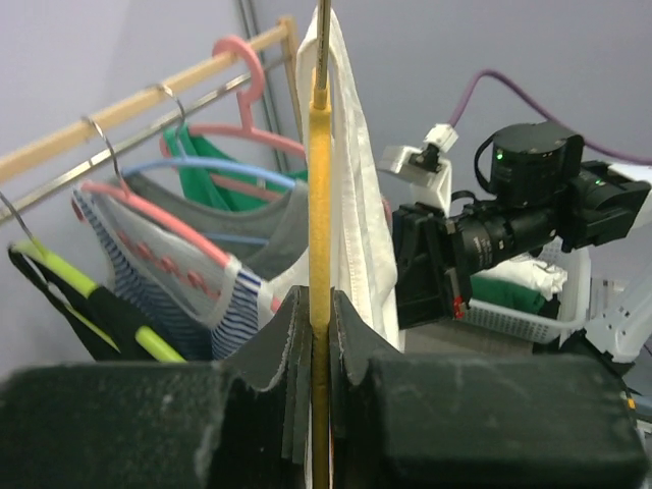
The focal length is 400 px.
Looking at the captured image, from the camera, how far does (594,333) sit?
23.29 inches

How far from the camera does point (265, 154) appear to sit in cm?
105.2

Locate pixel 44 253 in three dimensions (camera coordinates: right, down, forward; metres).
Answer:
(-0.233, 0.005, 0.326)

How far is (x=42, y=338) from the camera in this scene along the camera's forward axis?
0.64 m

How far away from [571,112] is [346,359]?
2.643 ft

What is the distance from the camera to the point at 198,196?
0.67m

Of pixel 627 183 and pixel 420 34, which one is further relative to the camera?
pixel 420 34

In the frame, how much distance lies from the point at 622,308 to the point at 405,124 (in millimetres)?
529

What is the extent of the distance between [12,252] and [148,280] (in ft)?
0.42

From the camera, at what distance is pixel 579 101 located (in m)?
0.69

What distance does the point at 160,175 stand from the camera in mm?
778

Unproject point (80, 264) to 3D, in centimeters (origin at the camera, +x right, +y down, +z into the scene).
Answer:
(-41.6, 3.0, 67.1)

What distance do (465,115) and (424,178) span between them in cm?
54.2

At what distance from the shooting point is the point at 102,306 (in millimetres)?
286

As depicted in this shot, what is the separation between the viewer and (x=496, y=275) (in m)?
0.79

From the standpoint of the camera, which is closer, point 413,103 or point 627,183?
point 627,183

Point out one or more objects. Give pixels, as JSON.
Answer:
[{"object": "yellow hanger", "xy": [321, 183]}]
